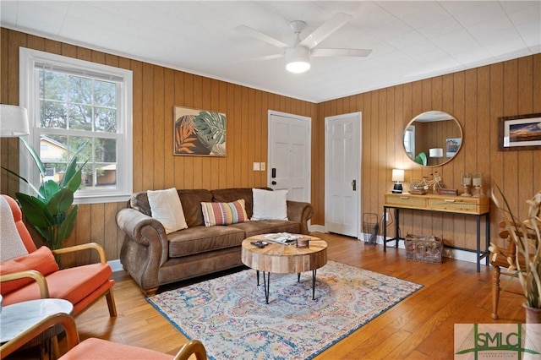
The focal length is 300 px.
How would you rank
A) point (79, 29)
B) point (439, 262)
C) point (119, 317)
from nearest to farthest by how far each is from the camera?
point (119, 317) → point (79, 29) → point (439, 262)

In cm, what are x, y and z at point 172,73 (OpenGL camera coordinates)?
(-129, 139, -391)

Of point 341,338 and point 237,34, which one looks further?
point 237,34

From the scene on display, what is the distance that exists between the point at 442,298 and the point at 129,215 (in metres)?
3.15

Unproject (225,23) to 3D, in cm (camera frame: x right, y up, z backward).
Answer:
(-42, 145, -277)

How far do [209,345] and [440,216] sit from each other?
11.9 ft

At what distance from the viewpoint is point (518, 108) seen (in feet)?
11.7

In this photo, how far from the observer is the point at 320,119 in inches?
228

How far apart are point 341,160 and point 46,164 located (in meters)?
4.31

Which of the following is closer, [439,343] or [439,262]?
[439,343]

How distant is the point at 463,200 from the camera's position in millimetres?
3637

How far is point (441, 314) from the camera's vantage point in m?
2.44

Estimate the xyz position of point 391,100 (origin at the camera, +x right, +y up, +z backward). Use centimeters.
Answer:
(191, 125, -471)

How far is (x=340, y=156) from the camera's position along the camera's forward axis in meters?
5.45

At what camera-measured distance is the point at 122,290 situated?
2951mm

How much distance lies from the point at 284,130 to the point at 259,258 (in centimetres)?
319

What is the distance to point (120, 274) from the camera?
341cm

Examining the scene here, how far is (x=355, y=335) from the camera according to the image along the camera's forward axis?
84.2 inches

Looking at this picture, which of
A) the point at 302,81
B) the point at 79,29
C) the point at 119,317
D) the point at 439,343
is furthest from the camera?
the point at 302,81

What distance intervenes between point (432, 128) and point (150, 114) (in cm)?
385

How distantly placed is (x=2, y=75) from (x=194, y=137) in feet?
6.63

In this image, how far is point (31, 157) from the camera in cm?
297
